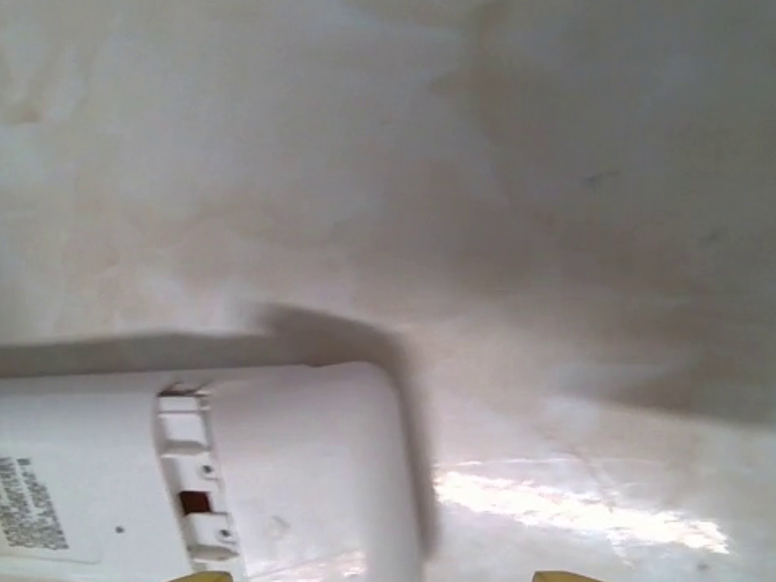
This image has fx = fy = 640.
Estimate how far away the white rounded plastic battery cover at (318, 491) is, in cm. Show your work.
Actual size: about 3.9 cm
Edge pixels: (229, 508), (411, 475)
Apparent size = sqrt((411 - 229)^2 + (508 - 475)^2) = 185 px
Depth = focal length * actual size / apparent size = 640 * 3.9 / 185 = 13.5 cm
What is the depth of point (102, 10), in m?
0.125
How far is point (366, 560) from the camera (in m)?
0.131
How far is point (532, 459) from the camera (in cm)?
12.6
